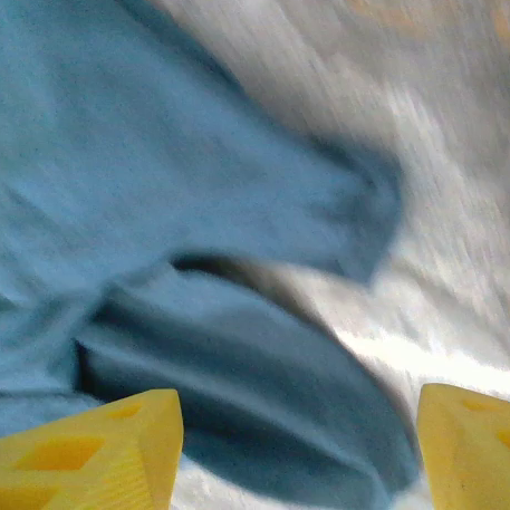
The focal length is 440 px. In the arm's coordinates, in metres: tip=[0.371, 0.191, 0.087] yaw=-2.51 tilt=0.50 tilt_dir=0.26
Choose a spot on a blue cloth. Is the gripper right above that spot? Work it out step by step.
Blue cloth: at (106, 157)
Going straight down, the gripper lands at: (389, 293)
Gap right in the image ≈ -0.093 m
Gap up in the image ≈ 0.049 m
Image right, in the arm's axes = (cos(yaw), sin(yaw)) = (cos(-2.51), sin(-2.51)) = (-0.807, -0.590)
Image up, in the arm's axes = (-sin(yaw), cos(yaw)) = (0.590, -0.807)
Move = gap right × image right + gap up × image up = -0.093 × (-0.807, -0.590) + 0.049 × (0.590, -0.807) = (0.104, 0.015) m
Goal = tip + move = (0.371, 0.191) + (0.104, 0.015) = (0.475, 0.206) m
Distance to move = √(0.104² + 0.015²) = 0.105 m
Lined up (within 0.02 m)? 0.105 ≥ 0.02, so no
